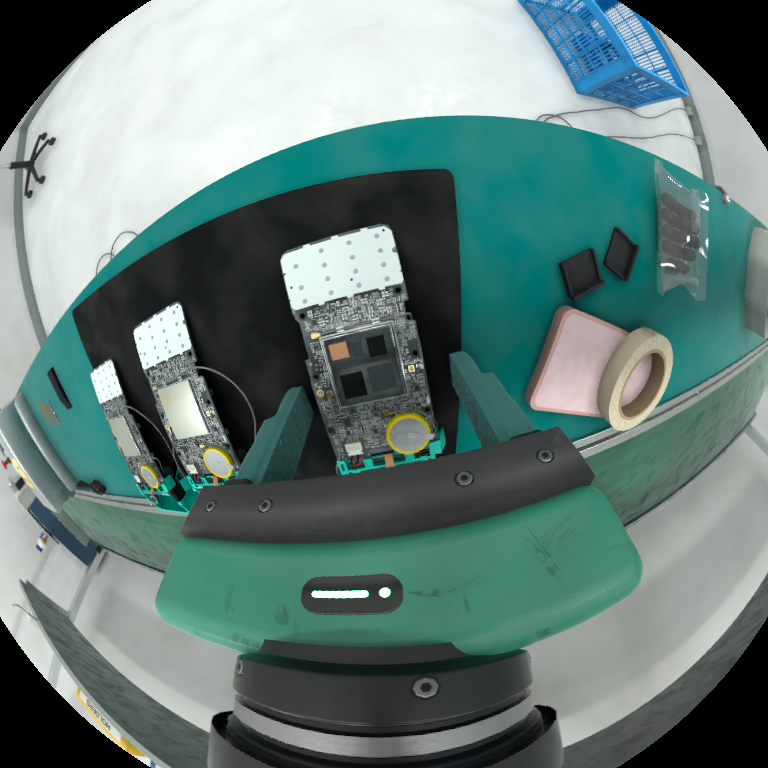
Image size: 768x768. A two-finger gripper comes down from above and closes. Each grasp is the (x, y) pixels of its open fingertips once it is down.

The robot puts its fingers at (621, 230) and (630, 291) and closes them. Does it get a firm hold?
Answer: No

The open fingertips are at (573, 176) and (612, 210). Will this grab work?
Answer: No

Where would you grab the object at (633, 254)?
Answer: [[607, 243], [635, 270]]

